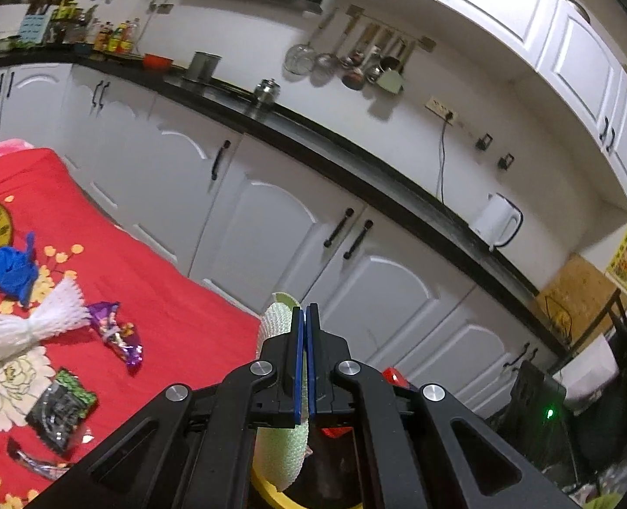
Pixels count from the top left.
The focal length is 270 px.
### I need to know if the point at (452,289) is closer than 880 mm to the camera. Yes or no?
Yes.

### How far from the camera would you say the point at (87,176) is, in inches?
~35.5 in.

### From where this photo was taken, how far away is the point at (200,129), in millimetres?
~692 mm.

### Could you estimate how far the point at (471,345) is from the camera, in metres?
~0.732 m.

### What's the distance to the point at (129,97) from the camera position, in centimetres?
~70.2 cm.

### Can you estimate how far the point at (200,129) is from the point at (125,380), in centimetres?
~72.9 cm.

